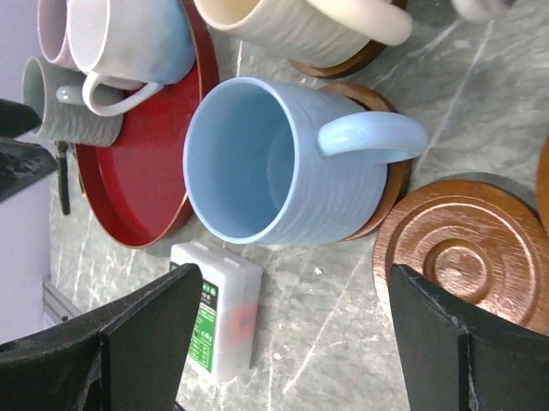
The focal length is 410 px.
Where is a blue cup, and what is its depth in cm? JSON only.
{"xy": [314, 157], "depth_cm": 19.6}
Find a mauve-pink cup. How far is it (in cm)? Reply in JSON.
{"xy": [51, 32], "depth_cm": 43.4}
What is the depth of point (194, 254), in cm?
36.1
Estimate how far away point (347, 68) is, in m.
0.270
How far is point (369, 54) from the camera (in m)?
0.261
